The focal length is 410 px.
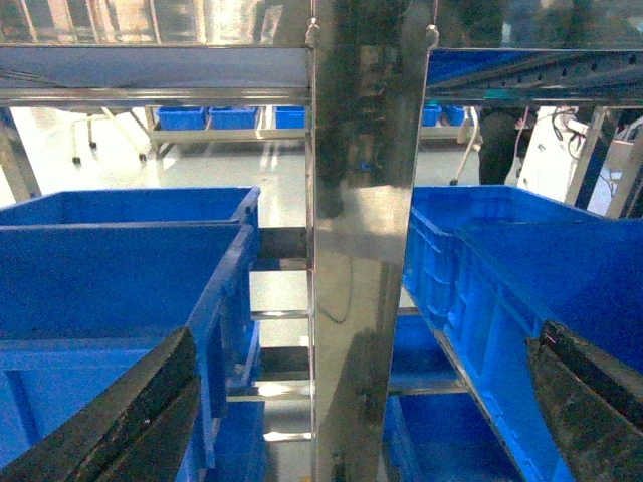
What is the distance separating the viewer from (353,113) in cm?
13.6

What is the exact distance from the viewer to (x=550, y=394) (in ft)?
0.309

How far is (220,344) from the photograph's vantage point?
1.317 feet

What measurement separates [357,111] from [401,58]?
2.1 cm

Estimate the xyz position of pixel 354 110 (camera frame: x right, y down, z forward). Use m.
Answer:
(0.008, -0.047, 0.136)

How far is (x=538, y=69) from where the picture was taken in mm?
365

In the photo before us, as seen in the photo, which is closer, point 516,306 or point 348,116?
point 348,116

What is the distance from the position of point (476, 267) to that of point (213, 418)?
0.338 m

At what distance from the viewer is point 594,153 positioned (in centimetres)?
93.2

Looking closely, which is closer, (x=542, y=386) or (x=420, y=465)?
(x=542, y=386)

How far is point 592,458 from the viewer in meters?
0.082

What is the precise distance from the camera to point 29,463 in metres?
0.062

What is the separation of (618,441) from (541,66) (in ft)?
1.186

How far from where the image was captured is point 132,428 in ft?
0.242

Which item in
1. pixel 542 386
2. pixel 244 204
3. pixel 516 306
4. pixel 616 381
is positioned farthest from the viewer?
pixel 244 204

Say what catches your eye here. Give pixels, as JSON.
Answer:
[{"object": "steel upright post", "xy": [362, 201]}]

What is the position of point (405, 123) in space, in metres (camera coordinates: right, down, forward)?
(0.026, -0.044, 0.140)
